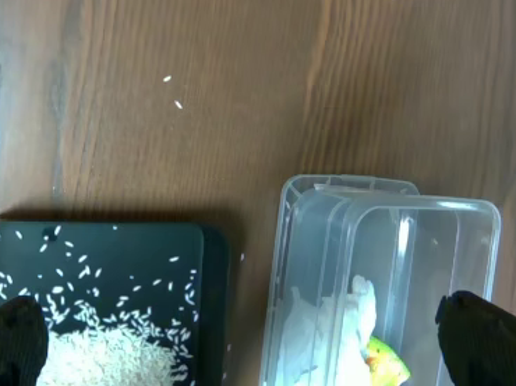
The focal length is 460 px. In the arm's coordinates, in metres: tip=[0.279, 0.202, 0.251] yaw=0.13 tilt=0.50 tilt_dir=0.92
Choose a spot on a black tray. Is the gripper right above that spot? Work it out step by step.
Black tray: at (129, 248)
Spot straight below the gripper: (113, 166)
Gap right in the picture ≈ 0.010 m
Gap up in the picture ≈ -0.064 m
Picture right, in the arm's axes = (cos(yaw), sin(yaw)) = (cos(0.13), sin(0.13)) = (0.992, 0.130)
Picture up, in the arm's axes = (-sin(yaw), cos(yaw)) = (-0.130, 0.992)
Move = gap right × picture right + gap up × picture up = 0.010 × (0.992, 0.130) + (-0.064) × (-0.130, 0.992) = (0.018, -0.062) m
New position = tip + move = (0.279, 0.202) + (0.018, -0.062) = (0.297, 0.140) m
Length of the move = √(0.018² + (-0.062)²) = 0.065 m
Lined up (within 0.02 m)? 0.065 ≥ 0.02, so no
